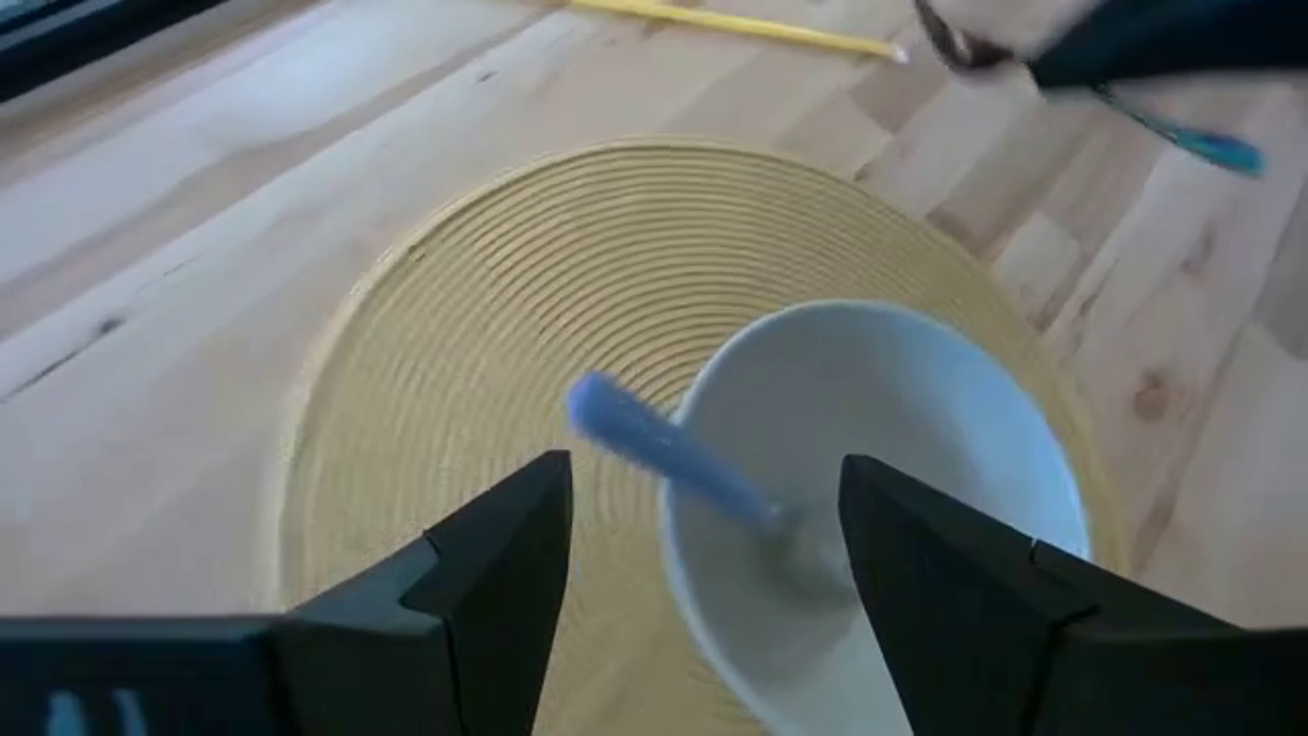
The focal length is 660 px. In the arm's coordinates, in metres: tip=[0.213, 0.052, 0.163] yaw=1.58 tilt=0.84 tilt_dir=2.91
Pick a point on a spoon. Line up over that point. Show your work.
Spoon: at (665, 450)
Where the gripper would land: (569, 617)
Offset right in the picture ≈ 0.013 m
Offset up in the picture ≈ 0.039 m
Picture right, in the arm's axes = (cos(yaw), sin(yaw)) = (cos(1.58), sin(1.58)) = (-0.009, 1.000)
Picture up, in the arm's axes = (-sin(yaw), cos(yaw)) = (-1.000, -0.009)
Move = offset right · picture right + offset up · picture up = 0.013 · (-0.009, 1.000) + 0.039 · (-1.000, -0.009) = (-0.039, 0.013) m
Goal = tip + move = (0.213, 0.052) + (-0.039, 0.013) = (0.174, 0.065) m
Length of the move = √((-0.039)² + 0.013²) = 0.041 m
Lined up before the move (within 0.02 m)? 0.041 ≥ 0.02, so no
